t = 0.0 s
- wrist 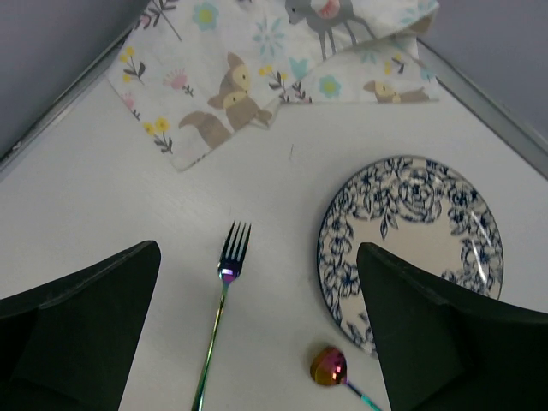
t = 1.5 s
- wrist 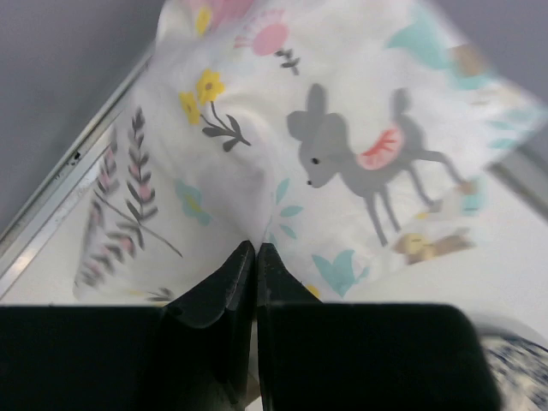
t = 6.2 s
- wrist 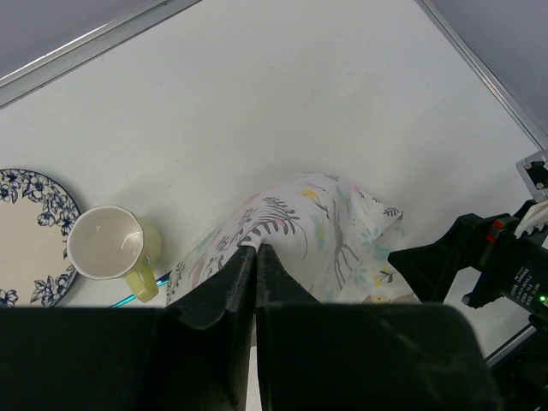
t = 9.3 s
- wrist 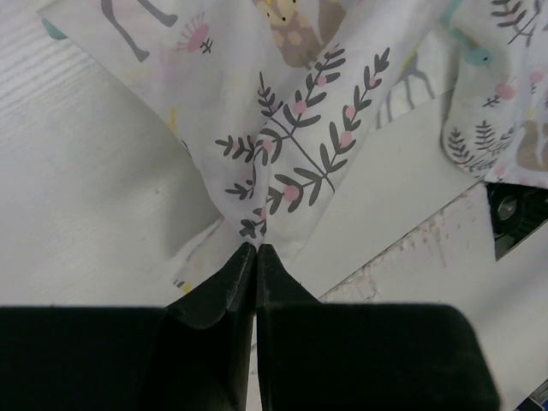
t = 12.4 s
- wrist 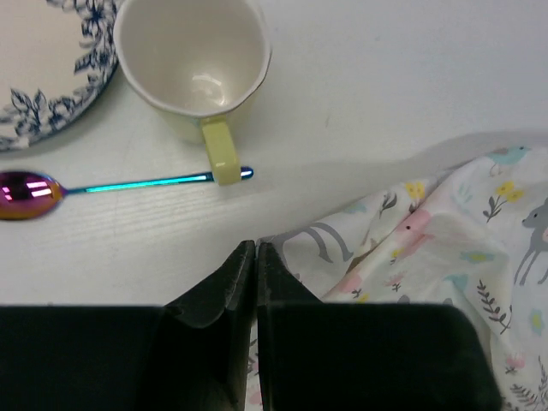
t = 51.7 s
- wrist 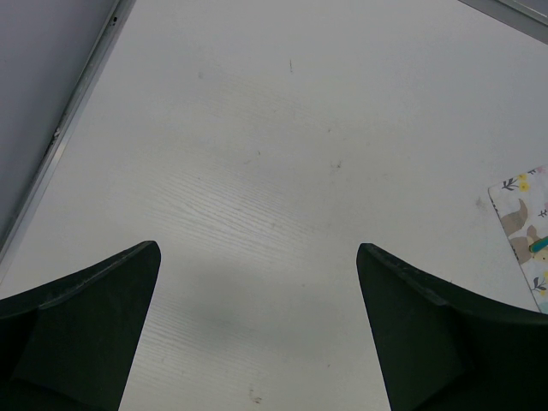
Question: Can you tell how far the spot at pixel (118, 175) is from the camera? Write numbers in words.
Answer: Three hundred fifty-nine millimetres

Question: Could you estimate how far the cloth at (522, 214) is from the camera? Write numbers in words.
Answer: Four hundred twenty-seven millimetres

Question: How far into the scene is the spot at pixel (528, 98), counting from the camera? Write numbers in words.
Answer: Four hundred fifty millimetres

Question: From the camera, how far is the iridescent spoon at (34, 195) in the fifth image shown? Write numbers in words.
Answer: Two hundred sixty-one millimetres

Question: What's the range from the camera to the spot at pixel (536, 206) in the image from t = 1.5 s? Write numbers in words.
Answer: Two hundred eighty millimetres

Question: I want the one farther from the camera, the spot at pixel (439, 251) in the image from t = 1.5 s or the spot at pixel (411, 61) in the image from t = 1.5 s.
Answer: The spot at pixel (439, 251) in the image from t = 1.5 s

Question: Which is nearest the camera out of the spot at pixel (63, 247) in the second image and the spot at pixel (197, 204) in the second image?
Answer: The spot at pixel (197, 204) in the second image

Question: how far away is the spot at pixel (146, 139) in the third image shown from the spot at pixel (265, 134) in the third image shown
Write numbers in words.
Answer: One hundred seventy-eight millimetres

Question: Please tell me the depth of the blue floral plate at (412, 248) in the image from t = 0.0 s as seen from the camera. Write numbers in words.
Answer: Three hundred seventy millimetres

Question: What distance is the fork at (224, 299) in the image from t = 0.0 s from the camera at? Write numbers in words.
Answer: Three hundred twenty-eight millimetres

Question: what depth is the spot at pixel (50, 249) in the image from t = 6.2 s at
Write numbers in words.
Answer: Four hundred sixty-five millimetres

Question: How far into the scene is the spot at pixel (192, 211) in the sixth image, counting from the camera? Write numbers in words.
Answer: Three hundred sixty-six millimetres

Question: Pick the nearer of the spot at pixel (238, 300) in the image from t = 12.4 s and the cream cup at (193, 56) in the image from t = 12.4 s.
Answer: The spot at pixel (238, 300) in the image from t = 12.4 s

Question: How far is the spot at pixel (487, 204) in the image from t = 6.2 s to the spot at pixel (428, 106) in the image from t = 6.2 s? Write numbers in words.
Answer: One hundred seventy-six millimetres

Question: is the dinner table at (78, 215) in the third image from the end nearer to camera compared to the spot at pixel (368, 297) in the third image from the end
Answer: Yep

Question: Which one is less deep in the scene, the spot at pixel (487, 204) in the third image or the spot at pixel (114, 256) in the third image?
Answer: The spot at pixel (114, 256) in the third image

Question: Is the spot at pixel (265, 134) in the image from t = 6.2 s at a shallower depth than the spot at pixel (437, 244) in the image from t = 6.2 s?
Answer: Nope

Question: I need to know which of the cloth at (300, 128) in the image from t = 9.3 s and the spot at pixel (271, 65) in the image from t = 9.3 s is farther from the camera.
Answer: The spot at pixel (271, 65) in the image from t = 9.3 s

